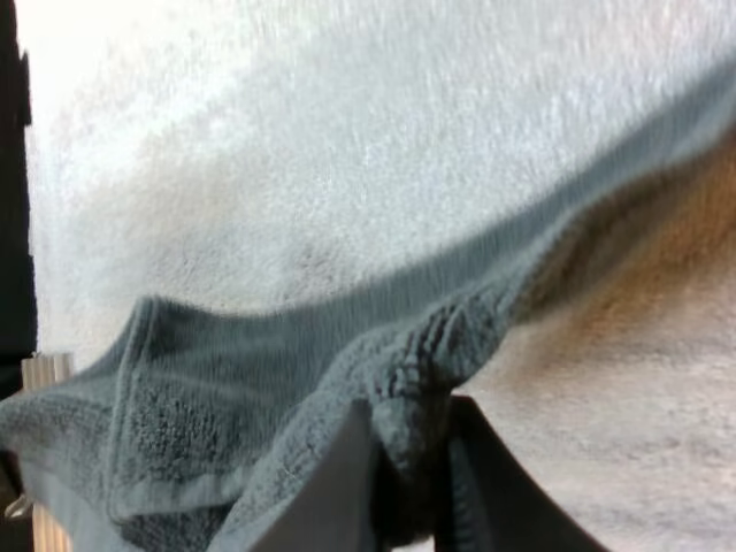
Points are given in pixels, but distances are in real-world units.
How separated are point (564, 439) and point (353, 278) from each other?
14.7 cm

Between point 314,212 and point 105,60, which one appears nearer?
point 314,212

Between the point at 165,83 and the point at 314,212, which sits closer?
the point at 314,212

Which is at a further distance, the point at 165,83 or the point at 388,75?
the point at 165,83

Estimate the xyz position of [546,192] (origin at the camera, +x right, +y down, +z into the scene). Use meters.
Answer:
(0.074, -0.041, 0.304)

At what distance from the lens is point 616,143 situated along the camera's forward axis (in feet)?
0.922

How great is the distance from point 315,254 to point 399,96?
10.5 cm

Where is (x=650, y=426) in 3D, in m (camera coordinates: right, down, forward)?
(0.107, 0.054, 0.276)

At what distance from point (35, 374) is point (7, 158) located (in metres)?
0.223

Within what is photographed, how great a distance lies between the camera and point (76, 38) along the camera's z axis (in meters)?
0.618

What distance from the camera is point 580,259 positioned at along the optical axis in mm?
295

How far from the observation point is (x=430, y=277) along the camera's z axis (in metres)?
0.352

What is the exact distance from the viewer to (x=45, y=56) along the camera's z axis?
66.0cm

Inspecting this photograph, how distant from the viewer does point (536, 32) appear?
0.304 m

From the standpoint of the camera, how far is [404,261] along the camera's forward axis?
364mm

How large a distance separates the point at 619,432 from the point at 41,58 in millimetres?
625

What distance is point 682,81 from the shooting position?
10.32 inches

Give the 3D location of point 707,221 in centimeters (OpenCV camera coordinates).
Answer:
(12.2, -2.4, 26.0)

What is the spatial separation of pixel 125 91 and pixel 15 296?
0.878 feet

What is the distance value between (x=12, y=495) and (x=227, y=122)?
0.451 meters

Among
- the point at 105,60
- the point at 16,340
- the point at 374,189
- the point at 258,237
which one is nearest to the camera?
the point at 374,189

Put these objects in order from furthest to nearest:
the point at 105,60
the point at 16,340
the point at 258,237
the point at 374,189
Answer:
the point at 16,340
the point at 105,60
the point at 258,237
the point at 374,189

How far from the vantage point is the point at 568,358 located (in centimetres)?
30.0
